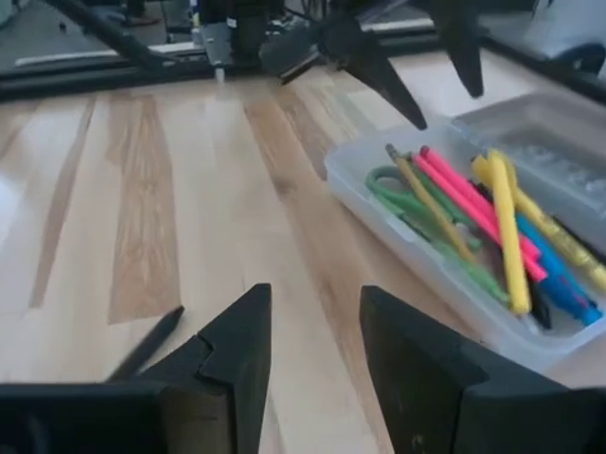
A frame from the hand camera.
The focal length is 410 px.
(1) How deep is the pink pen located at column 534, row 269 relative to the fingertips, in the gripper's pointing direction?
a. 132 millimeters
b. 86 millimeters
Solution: a
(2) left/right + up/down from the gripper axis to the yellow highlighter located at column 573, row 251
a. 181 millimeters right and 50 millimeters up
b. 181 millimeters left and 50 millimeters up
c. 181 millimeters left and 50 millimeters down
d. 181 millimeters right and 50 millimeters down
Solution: d
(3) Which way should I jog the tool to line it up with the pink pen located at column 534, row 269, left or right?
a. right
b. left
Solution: a
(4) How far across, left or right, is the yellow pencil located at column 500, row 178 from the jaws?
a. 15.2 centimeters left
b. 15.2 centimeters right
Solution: b
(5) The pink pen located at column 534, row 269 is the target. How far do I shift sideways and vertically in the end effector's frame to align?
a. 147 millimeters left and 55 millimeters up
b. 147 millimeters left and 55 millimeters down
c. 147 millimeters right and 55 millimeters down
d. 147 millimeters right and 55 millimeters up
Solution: c
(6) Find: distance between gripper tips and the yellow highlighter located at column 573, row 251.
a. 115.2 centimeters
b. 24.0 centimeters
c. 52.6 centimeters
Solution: b
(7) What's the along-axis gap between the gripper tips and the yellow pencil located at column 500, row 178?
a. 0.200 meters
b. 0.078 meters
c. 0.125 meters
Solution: a
